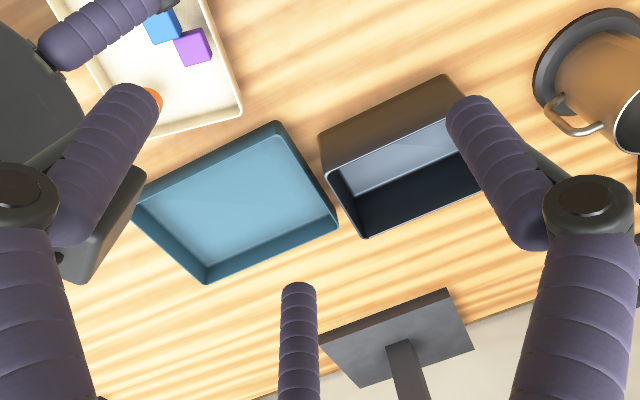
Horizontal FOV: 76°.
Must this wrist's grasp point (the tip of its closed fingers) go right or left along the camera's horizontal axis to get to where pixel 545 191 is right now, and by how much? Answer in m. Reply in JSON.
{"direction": "right", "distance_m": 0.049}

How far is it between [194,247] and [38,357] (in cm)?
67.7

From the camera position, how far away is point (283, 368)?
0.137 meters

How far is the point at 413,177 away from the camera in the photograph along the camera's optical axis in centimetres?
64.3

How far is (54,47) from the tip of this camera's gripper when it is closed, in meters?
0.093

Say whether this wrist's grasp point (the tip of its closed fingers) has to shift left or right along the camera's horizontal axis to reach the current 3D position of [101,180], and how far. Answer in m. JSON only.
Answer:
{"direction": "left", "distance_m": 0.038}

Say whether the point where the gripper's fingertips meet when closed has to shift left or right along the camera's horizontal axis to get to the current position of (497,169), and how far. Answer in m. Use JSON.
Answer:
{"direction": "right", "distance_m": 0.044}

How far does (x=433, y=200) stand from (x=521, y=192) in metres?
0.523

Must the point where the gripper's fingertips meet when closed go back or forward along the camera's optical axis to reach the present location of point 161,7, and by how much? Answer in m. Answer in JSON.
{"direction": "forward", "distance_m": 0.022}

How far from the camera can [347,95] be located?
22.18 inches

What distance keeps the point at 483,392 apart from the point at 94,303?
194.5cm

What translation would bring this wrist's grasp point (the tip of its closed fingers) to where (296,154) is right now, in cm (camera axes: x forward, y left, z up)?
(44.7, 2.7, 6.1)

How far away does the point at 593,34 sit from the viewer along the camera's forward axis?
0.528 metres

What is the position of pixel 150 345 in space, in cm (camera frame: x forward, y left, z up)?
(87.3, 35.8, -30.7)

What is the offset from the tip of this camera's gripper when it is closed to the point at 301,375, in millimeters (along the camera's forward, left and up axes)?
(3, 1, -59)

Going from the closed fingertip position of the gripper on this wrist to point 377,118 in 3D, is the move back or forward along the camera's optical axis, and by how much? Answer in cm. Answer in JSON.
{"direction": "forward", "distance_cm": 41.9}

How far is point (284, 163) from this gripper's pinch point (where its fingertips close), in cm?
49.3

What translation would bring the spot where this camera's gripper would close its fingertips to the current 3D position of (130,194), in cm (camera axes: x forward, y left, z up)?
(1.1, 5.9, -0.1)

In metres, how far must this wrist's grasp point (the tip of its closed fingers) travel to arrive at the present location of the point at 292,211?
0.551

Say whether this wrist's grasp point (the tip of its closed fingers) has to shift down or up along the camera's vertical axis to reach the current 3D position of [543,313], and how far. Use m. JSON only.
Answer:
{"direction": "down", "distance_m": 0.021}
